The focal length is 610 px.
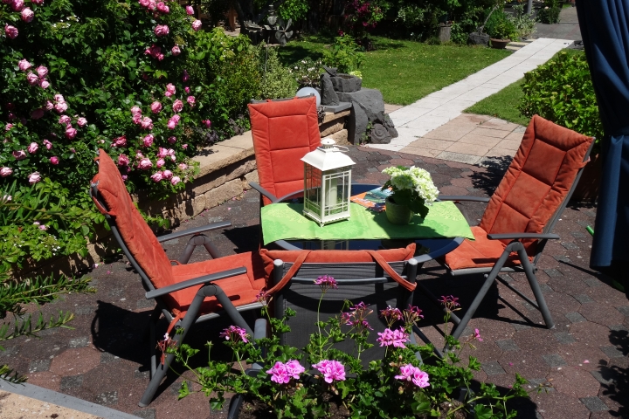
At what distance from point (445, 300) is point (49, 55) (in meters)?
3.47

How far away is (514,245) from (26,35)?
12.0 feet

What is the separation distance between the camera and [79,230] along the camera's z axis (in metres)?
4.52

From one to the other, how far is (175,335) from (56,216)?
1.73m

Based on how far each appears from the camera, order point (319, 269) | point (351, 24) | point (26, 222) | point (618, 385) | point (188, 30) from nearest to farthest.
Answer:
point (319, 269), point (618, 385), point (26, 222), point (188, 30), point (351, 24)

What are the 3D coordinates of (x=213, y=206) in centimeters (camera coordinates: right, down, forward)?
(-99, -3, 595)

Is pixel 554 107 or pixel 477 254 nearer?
pixel 477 254

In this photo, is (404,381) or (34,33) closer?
(404,381)

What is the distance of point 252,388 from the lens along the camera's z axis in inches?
89.8

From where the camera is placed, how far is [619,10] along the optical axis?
2.38 meters

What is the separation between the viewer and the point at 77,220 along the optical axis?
4434mm

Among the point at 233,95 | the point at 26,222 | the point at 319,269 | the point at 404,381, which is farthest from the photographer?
the point at 233,95

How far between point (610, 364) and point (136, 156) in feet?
12.3

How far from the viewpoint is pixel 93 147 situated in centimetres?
482

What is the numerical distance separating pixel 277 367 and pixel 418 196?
1.74 meters

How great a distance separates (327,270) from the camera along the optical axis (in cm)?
265

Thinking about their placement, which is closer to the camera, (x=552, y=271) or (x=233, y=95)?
(x=552, y=271)

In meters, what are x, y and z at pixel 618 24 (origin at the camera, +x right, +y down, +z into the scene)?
(1.20, -0.73, 2.39)

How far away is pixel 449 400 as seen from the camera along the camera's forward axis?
244cm

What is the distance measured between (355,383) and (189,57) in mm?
3991

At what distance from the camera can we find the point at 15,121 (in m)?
4.41

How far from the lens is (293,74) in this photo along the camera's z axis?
830 cm

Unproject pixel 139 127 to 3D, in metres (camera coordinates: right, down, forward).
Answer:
(-1.46, -0.68, 5.07)
